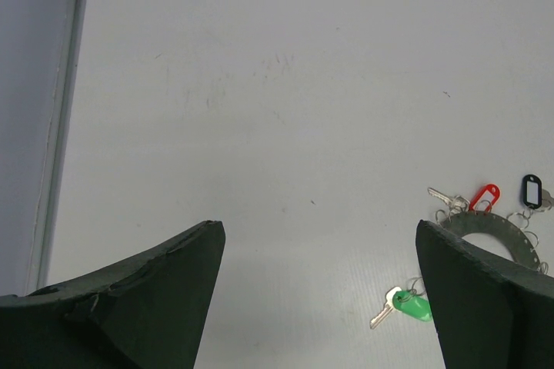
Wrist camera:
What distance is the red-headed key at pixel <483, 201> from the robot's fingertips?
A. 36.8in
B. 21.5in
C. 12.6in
C
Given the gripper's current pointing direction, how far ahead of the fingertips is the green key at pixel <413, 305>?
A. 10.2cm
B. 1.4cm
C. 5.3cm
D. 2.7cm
C
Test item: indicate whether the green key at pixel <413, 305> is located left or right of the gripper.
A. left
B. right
B
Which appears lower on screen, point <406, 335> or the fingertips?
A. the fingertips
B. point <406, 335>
B
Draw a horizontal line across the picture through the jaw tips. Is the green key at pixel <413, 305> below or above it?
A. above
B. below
B
